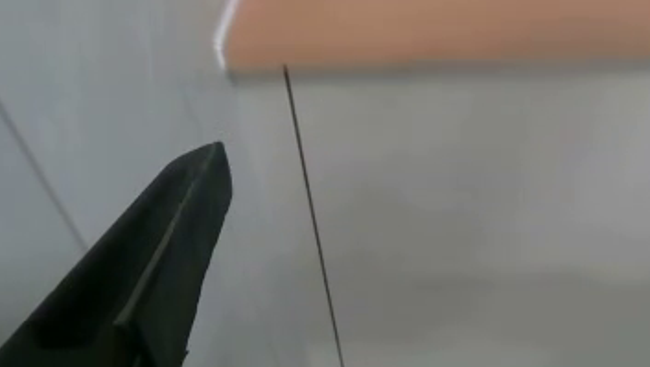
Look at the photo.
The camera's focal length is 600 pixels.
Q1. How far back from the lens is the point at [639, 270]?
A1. about 17.5 inches

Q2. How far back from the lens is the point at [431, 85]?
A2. about 13.7 inches

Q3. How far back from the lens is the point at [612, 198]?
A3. about 15.5 inches

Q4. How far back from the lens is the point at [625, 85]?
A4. about 13.2 inches

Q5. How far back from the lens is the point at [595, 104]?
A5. about 13.6 inches

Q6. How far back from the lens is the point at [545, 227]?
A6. about 16.5 inches

